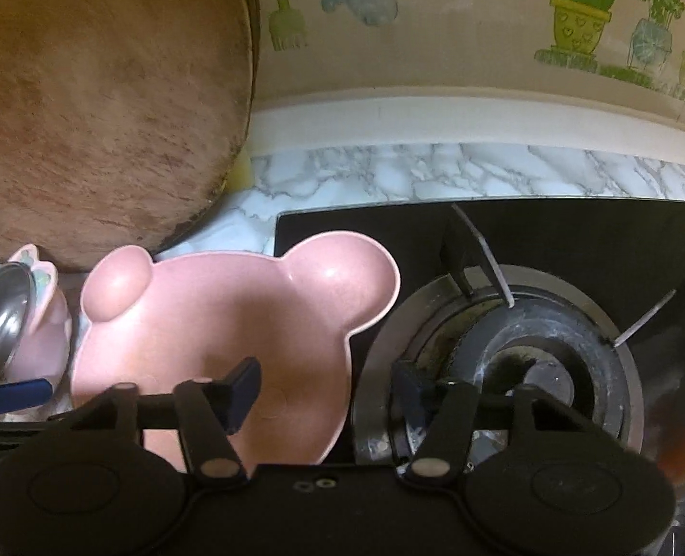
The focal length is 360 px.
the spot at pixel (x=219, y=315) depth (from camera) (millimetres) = 234
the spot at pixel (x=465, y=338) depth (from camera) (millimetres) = 179
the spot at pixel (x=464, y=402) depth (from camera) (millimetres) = 81
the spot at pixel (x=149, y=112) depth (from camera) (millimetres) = 165
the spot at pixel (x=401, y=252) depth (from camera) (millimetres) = 261
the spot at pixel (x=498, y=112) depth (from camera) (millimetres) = 307
